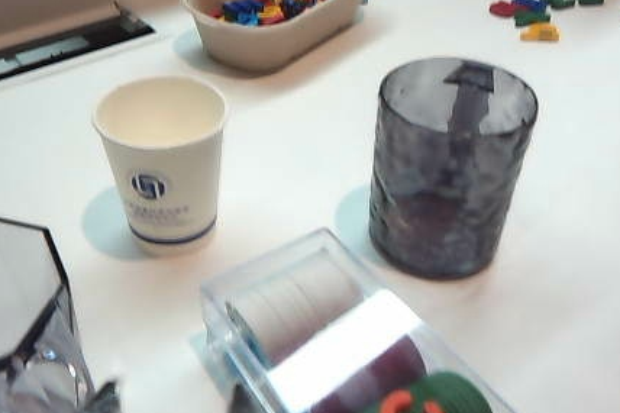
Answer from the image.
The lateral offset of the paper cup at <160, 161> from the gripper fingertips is 3 cm left.
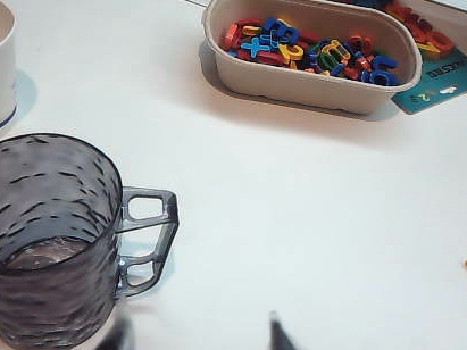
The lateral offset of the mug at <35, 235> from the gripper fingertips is 12 cm left.
